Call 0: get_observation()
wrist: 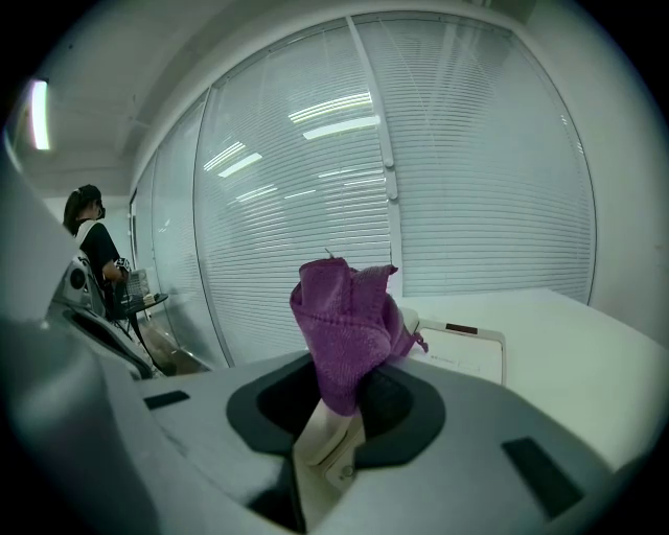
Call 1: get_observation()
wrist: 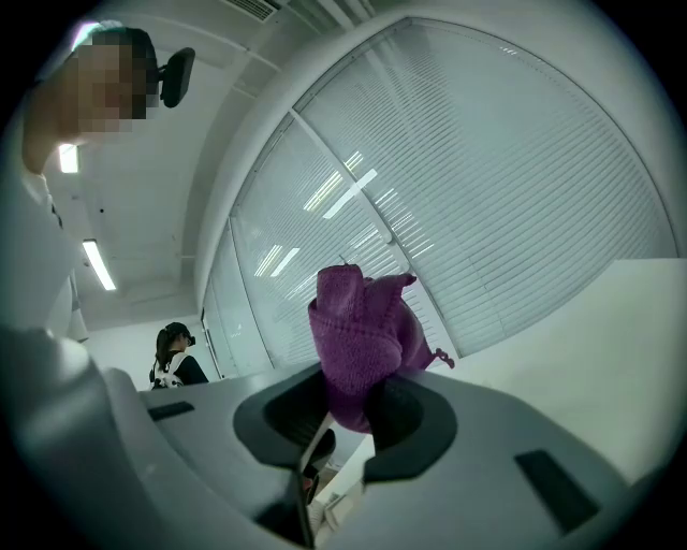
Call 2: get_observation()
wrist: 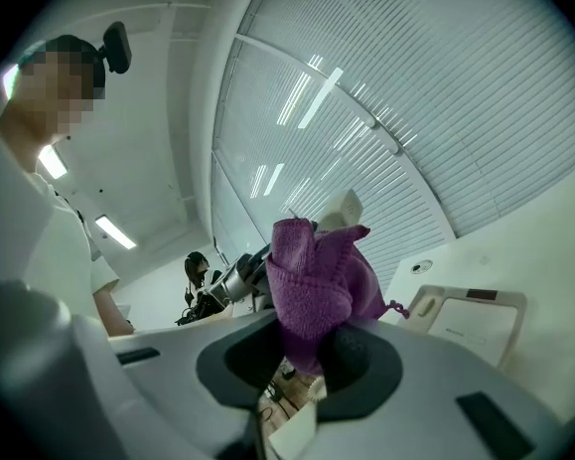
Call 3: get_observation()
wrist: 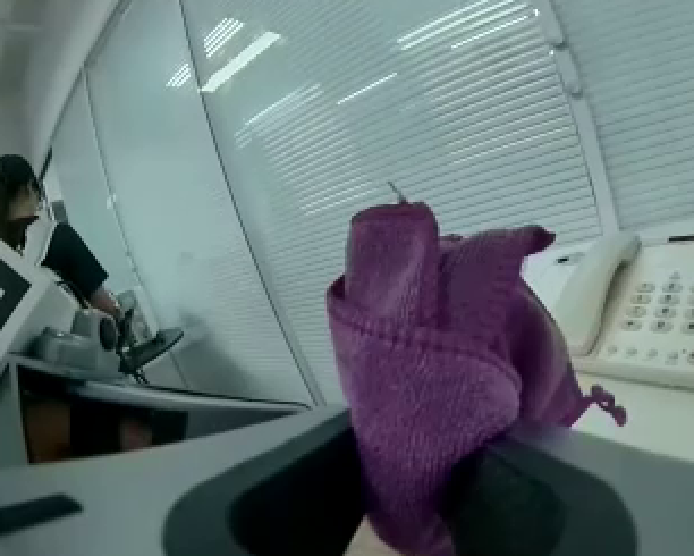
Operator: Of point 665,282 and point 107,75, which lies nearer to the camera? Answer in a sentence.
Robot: Out of point 665,282 and point 107,75, closest to the camera is point 665,282.
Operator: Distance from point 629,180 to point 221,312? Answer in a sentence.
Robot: A straight line from point 221,312 to point 629,180 would be 1517 mm long.
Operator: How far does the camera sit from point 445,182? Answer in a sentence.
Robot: The distance from the camera to point 445,182 comes out to 772 mm.
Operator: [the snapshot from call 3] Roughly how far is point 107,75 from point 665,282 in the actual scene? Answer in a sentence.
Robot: The straight-line distance between point 107,75 and point 665,282 is 2269 mm.
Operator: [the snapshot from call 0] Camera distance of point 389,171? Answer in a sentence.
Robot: The camera sees point 389,171 at a depth of 438 mm.
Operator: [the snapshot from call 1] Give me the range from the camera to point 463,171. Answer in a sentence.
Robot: Measured from the camera, point 463,171 is 365 mm away.
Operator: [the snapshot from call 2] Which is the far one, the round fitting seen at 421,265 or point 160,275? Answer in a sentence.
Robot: Between the round fitting seen at 421,265 and point 160,275, the one lying at greater depth is point 160,275.
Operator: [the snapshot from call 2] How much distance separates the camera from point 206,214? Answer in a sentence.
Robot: The distance from the camera to point 206,214 comes out to 2773 mm.
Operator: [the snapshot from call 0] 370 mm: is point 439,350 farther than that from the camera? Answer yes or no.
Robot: No
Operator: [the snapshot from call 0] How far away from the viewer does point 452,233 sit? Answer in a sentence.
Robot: From the lens, point 452,233 is about 432 mm away.
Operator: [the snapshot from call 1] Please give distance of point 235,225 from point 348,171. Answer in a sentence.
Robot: The estimated distance from point 348,171 to point 235,225 is 1177 mm.
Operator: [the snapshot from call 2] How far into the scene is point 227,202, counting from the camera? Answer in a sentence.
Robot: Seen from the camera, point 227,202 lies at a depth of 1585 mm.
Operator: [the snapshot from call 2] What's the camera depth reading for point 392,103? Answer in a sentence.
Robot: Point 392,103 has a depth from the camera of 302 mm.
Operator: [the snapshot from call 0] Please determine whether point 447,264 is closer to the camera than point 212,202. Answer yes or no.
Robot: Yes
